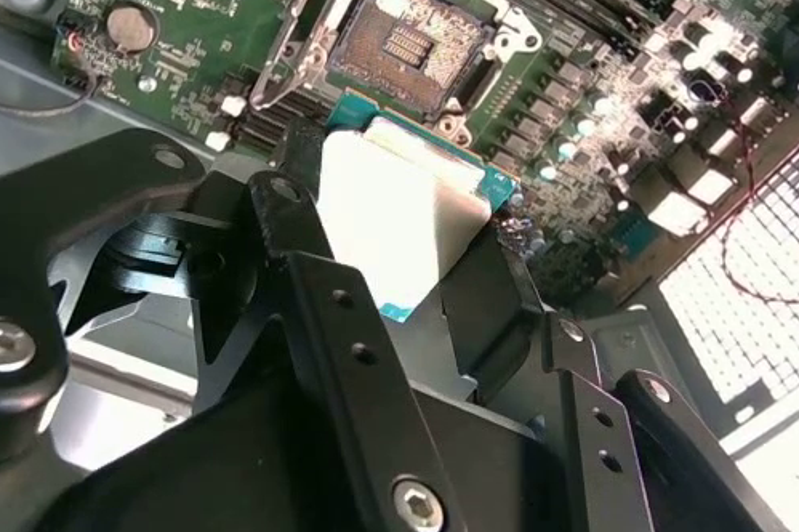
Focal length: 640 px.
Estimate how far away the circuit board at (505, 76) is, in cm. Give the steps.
Real size ≈ 32.0 cm
Edge pixels: (69, 76), (769, 76)
Apparent size = 769 - 69 = 700 px
Distance = focal length · real size / apparent size = 640 · 32.0 / 700 = 29.3 cm
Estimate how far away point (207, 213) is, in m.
0.108
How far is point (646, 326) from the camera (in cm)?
30.1
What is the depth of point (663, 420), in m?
0.106
